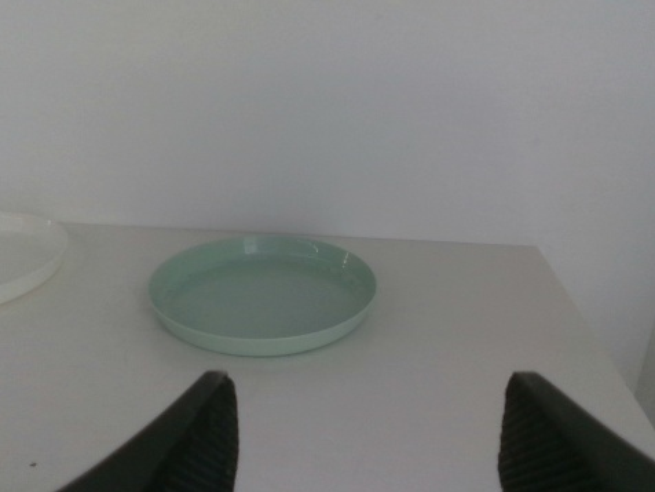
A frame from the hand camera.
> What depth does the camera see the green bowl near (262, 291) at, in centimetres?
53.9 centimetres.
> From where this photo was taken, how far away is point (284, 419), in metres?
0.382 metres.
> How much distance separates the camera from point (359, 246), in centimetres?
64.4 centimetres.
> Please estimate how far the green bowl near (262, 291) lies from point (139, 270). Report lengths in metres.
0.123 metres.
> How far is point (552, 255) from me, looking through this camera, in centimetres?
65.3 centimetres.
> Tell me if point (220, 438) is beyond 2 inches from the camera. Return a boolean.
True
